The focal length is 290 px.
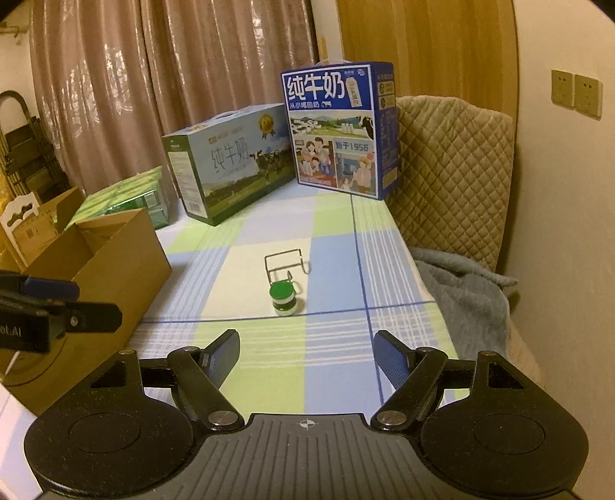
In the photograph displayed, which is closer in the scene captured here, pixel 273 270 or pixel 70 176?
pixel 273 270

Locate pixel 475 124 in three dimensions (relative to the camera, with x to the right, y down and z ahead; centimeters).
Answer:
(40.9, -34.7, 55.3)

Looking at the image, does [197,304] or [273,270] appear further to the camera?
[273,270]

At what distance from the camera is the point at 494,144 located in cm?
56.9

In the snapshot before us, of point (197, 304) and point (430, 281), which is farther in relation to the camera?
point (430, 281)

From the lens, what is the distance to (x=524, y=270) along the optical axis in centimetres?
68.8

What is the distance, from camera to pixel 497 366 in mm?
71

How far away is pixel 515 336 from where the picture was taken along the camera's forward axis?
1.958 ft

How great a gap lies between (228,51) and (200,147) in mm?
1061

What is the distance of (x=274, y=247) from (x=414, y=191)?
1.263ft

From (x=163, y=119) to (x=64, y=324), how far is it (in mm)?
1509

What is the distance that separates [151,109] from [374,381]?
1.65m

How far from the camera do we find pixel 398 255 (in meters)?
0.42

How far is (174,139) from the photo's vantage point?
48.8 centimetres

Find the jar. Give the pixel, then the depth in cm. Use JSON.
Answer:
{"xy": [283, 298], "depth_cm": 34.2}

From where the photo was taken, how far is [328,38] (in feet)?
2.24

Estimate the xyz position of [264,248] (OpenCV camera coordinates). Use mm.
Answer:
(-74, -30, 486)

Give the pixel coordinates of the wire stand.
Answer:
(285, 261)

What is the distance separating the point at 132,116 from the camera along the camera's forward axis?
1.25m
